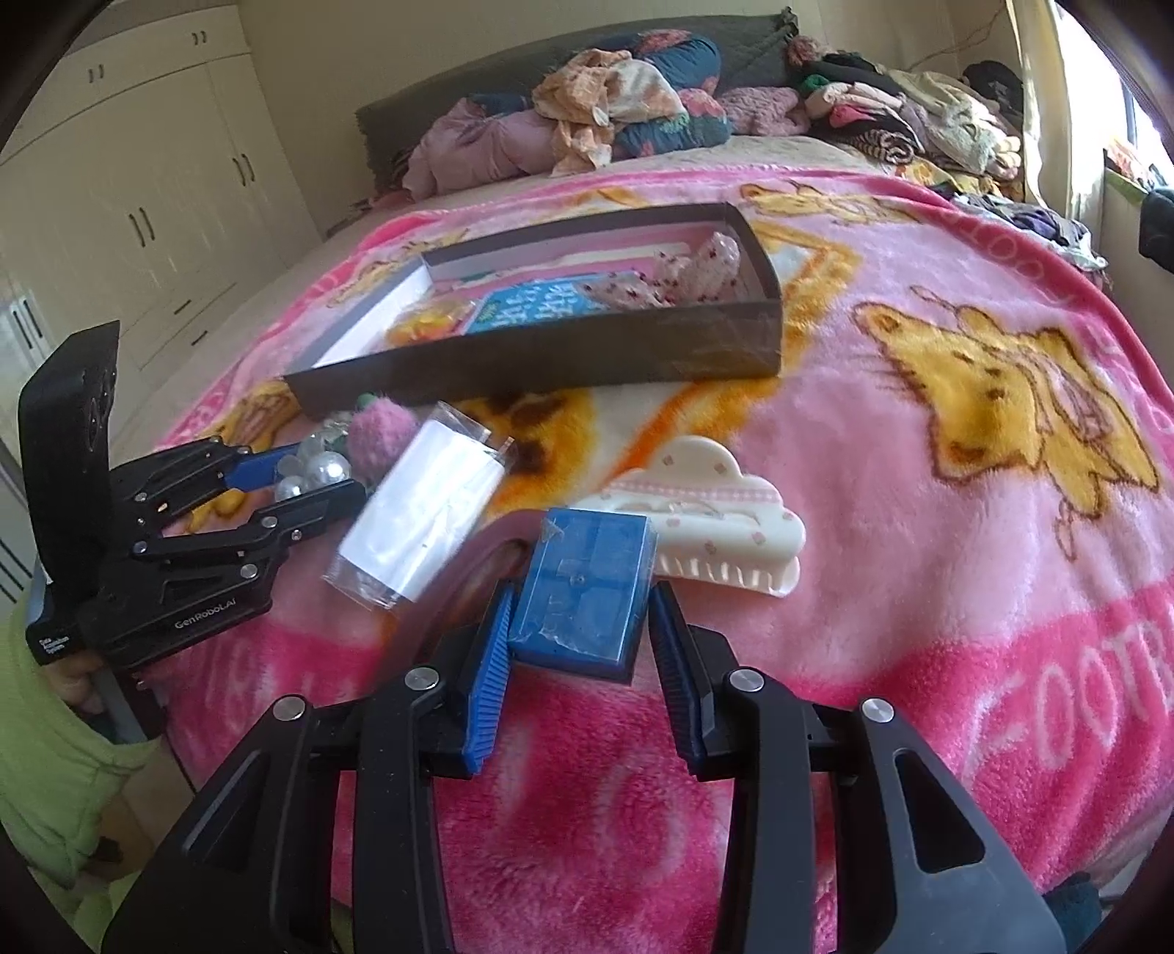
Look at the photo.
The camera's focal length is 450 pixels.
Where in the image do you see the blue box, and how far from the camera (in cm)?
(584, 591), 11 centimetres
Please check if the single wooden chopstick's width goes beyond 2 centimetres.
Can't see any single wooden chopstick
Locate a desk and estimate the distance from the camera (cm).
Not found
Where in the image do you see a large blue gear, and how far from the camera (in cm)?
Not in the image
